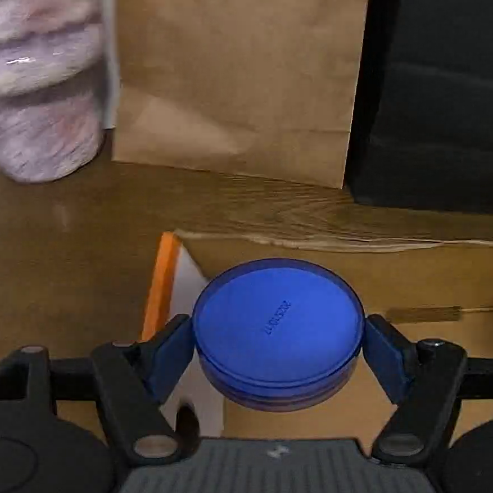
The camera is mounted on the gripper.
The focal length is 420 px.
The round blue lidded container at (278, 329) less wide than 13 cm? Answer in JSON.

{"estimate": true}

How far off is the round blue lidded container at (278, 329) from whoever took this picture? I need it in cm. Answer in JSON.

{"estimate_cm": 13.2}

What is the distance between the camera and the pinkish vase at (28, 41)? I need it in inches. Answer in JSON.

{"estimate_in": 9.3}

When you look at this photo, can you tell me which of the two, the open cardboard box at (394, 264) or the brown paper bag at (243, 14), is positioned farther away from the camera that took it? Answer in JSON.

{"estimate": "brown paper bag"}

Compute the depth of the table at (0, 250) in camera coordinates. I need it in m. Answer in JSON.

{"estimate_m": 0.268}

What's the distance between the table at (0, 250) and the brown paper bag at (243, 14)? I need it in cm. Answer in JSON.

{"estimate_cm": 25.5}

